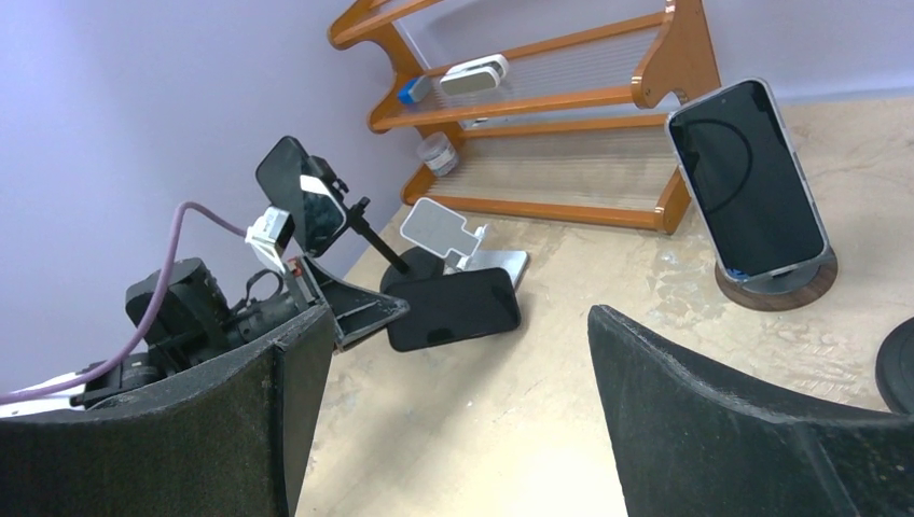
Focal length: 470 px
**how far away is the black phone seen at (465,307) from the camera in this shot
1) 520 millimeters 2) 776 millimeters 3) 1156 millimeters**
1

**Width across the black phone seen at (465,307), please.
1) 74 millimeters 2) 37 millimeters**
1

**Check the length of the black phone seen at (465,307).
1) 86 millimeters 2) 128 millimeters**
2

